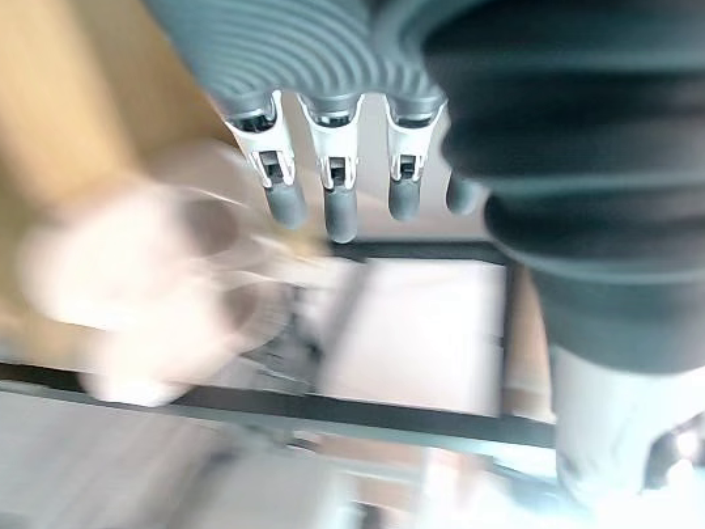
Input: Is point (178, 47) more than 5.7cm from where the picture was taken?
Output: yes
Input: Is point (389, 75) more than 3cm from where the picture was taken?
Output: yes
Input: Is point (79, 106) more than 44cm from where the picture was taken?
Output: no
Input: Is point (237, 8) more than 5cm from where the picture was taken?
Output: yes
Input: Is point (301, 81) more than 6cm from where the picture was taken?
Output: yes
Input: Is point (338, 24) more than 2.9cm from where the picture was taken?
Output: yes
